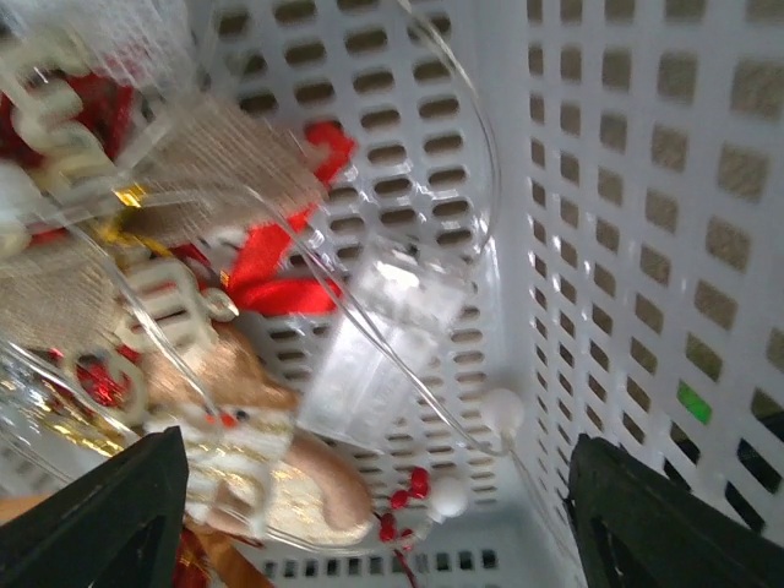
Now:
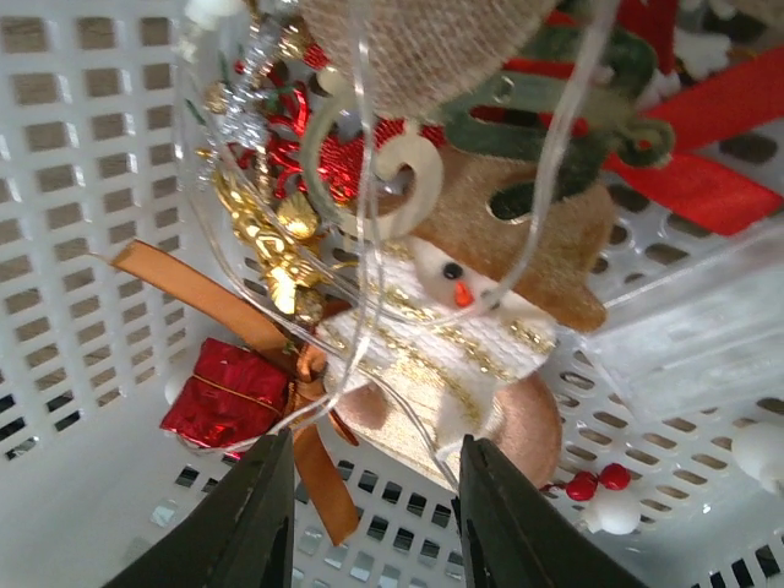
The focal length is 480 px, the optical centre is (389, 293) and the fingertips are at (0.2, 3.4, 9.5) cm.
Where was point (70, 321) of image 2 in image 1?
out of view
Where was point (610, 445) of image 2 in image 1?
[415, 453]
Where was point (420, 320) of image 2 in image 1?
[208, 450]
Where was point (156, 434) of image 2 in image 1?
out of view
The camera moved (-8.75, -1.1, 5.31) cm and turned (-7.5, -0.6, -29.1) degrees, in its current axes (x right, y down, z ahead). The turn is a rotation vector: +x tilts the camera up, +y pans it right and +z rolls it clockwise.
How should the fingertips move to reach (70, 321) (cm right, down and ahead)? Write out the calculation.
In image 1: out of view, so can't triangulate
Depth by eye ≈ 13.3 cm
Right of the camera ≈ -9.0 cm
Down from the camera ≈ 0.8 cm
From the fingertips = (right, down, depth) − fingertips = (-9.0, 0.8, 13.3) − (0.2, 3.4, 9.5) = (-9.2, -2.6, 3.8) cm
Between the fingers? no
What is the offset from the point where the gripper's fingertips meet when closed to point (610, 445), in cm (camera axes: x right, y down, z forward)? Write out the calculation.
In image 1: (415, 453)
Lens distortion: small
With the camera's turn undone = (415, 453) rotated by (7.5, 0.6, 29.1) degrees = (356, 382)
Disparity in x = 356 − 610 = -254 px
Pixels from centre = 356 − 389 = -33 px
Depth = (focal length × move right − pixels from centre × move ahead) / disparity = (480 × (-8.75) − (-33) × 5.31) / (-254) = (-4200 − (-175.23)) / (-254) = -4024.77 / (-254) = 15.8 cm
Right of the camera = (x − centre x) × depth / focal length = (610 − 389) × 15.8 / 480 = 7.3 cm
Down from the camera = (y − centre y) × depth / focal length = (445 − 293) × 15.8 / 480 = 5.0 cm
From the fingertips = (right, down, depth) − fingertips = (7.3, 5.0, 15.8) − (0.2, 3.4, 9.5) = (7.1, 1.6, 6.3) cm
Between the fingers? no
